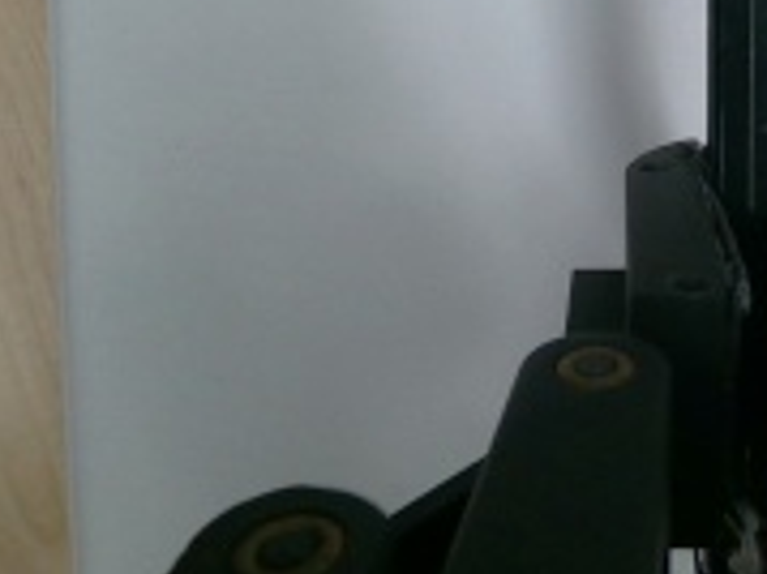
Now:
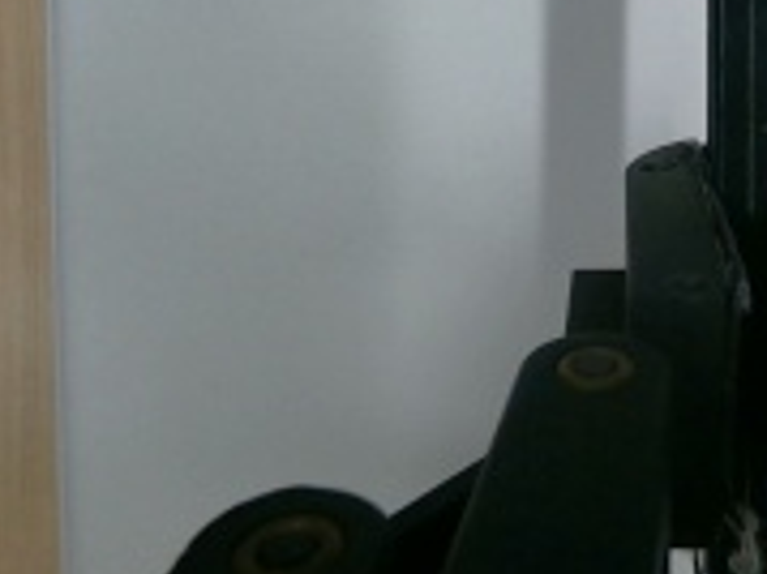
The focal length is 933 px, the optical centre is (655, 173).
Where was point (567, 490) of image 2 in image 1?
on the gripper
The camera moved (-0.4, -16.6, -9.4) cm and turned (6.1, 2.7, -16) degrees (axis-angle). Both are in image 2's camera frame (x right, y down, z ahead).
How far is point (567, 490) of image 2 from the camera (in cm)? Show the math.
In image 1: it moves with the camera, so can't triangulate
Estimated depth ≈ 6.1 cm
